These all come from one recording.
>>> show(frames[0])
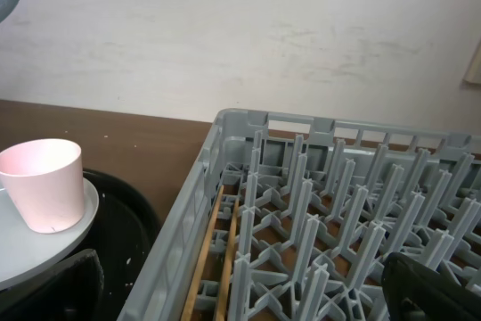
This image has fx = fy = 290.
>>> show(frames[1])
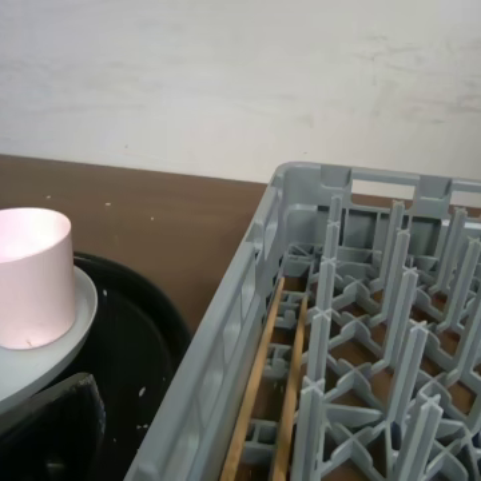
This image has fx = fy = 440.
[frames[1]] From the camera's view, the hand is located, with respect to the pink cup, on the right.
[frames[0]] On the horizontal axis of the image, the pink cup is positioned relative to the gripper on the left.
